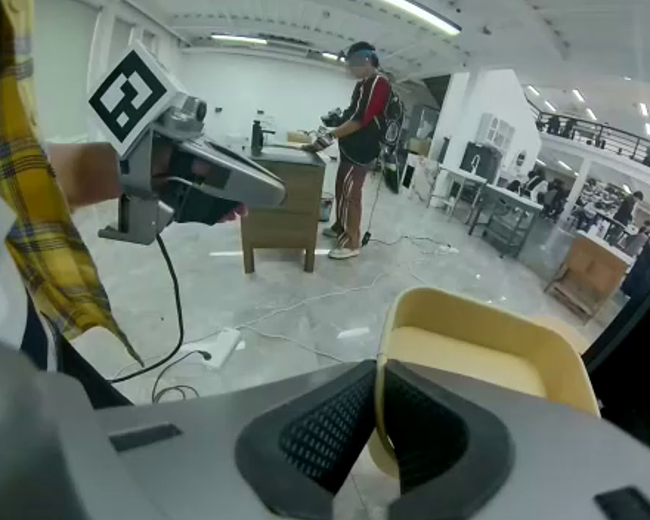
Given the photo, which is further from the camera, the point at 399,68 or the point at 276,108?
the point at 276,108

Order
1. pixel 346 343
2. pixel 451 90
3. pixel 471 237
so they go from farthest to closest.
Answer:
pixel 451 90 → pixel 471 237 → pixel 346 343

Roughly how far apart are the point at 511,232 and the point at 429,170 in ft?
6.619

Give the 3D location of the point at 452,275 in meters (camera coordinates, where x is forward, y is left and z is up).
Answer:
(1.763, -1.123, -0.143)

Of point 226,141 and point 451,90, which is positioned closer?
point 451,90

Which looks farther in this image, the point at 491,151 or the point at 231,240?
the point at 491,151

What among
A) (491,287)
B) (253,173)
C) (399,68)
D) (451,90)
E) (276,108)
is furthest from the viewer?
(276,108)

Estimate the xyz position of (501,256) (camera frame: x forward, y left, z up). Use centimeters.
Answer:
(217.8, -212.8, 4.4)

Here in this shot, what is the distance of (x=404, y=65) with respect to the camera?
388.5 centimetres

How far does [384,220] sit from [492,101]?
11.692 feet

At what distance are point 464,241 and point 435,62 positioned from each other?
12.671 ft

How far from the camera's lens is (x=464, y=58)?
257.4 cm

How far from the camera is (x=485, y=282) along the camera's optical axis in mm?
1693

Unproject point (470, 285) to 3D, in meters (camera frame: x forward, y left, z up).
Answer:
(1.654, -1.242, -0.233)

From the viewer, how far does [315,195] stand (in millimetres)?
1322

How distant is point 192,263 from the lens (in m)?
1.592

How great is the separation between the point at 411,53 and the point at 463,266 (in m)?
4.380

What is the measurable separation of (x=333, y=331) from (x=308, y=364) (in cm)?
23.8

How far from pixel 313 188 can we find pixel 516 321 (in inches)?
50.44

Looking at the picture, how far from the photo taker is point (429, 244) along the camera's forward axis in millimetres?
2240

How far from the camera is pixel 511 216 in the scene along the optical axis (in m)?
2.215

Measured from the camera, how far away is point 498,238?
2.315 meters

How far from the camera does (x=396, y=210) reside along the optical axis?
3090mm
